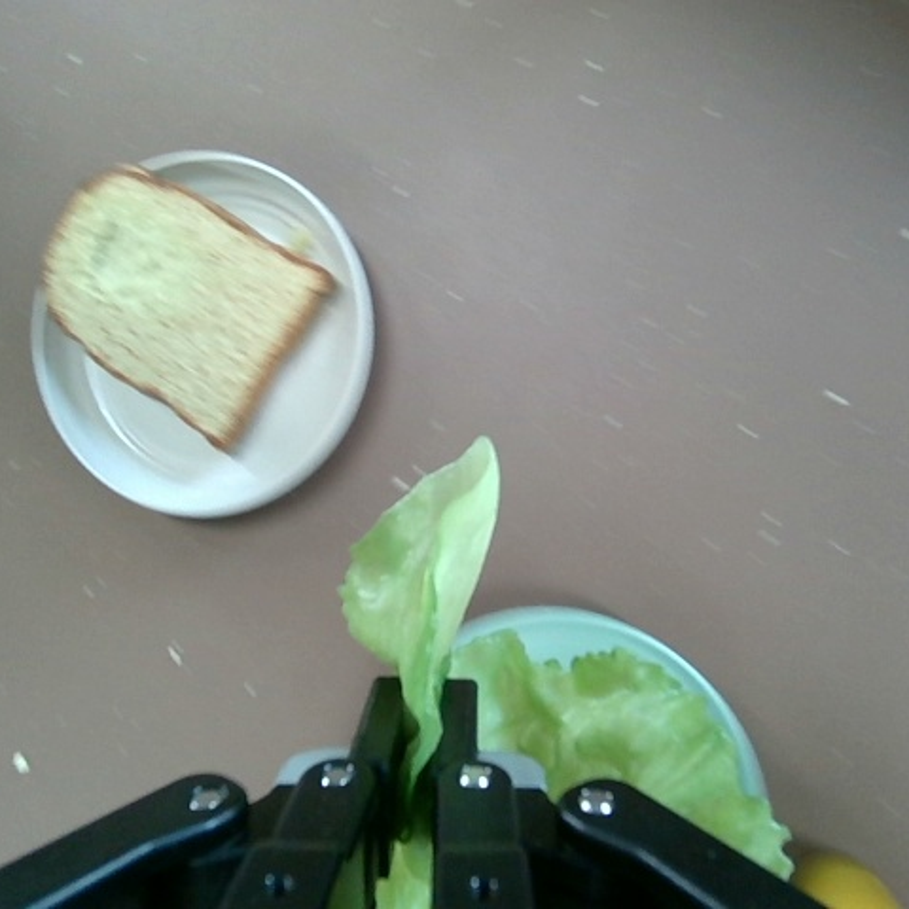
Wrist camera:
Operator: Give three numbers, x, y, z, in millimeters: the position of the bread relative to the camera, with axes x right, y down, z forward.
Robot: (-164, -89, 397)
